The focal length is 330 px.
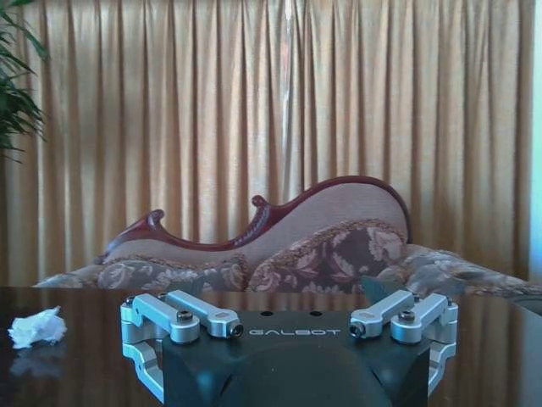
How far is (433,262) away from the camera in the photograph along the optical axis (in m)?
1.319

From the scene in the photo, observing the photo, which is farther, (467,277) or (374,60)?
(374,60)

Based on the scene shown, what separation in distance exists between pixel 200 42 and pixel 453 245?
2234 mm

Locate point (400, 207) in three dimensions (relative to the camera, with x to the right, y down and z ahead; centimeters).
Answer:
(69.2, 1.3, 173.6)

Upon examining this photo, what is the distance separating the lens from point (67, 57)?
2.334 metres

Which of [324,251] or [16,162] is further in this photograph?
[16,162]

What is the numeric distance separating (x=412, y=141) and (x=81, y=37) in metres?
2.432

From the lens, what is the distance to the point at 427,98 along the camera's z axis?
2.270m

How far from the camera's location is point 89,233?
239.7 centimetres

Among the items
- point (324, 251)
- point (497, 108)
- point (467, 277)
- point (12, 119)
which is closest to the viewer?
point (467, 277)

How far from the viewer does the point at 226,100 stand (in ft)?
7.572

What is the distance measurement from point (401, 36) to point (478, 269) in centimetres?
181.1

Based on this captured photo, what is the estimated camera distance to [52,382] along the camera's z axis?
1.046 ft

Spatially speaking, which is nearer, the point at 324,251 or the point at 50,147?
the point at 324,251

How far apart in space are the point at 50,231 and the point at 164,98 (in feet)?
4.146

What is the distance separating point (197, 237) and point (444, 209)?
68.21 inches

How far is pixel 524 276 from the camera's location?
2.189 metres

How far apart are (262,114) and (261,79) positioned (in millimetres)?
247

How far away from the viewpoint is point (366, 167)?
2.320 metres

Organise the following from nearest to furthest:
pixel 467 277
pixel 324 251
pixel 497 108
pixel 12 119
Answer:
pixel 467 277
pixel 324 251
pixel 12 119
pixel 497 108

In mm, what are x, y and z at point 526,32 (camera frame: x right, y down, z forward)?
(1729, -1153, 2215)

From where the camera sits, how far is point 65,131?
2.361m

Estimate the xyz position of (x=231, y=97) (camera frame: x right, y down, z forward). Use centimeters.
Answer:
(-25.3, -74.8, 229.9)
